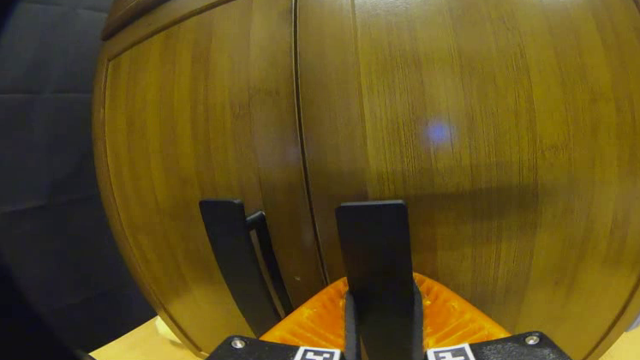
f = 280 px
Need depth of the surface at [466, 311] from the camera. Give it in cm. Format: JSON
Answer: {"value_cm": 8.7}
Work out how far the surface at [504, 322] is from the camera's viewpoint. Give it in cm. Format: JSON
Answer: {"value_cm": 13.0}
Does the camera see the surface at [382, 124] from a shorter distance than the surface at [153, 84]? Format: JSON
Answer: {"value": true}
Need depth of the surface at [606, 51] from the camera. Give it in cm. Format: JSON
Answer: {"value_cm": 7.0}
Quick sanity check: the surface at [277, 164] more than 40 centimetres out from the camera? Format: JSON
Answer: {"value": false}
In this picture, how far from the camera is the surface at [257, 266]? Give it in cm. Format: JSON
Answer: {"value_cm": 14.0}
